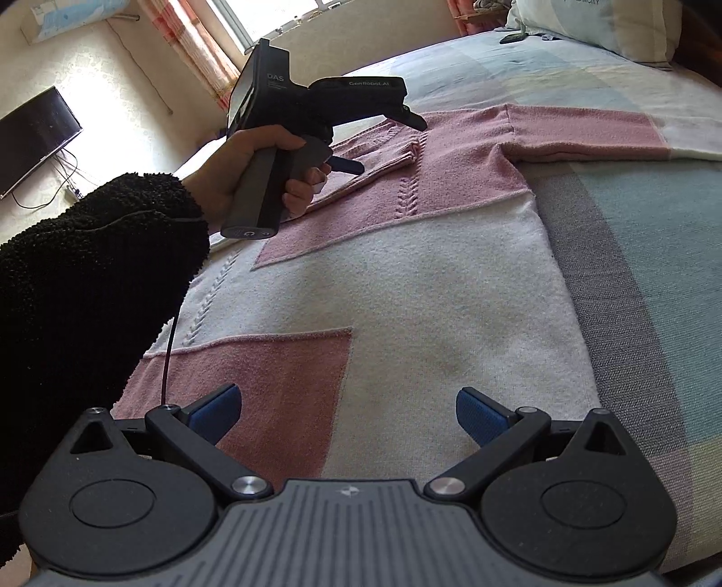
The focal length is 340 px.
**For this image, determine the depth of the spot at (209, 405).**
10.6 cm.

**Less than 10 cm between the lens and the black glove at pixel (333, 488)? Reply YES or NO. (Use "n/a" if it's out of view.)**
n/a

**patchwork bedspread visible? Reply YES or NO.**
YES.

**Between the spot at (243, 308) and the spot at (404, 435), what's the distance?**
20.5 cm.

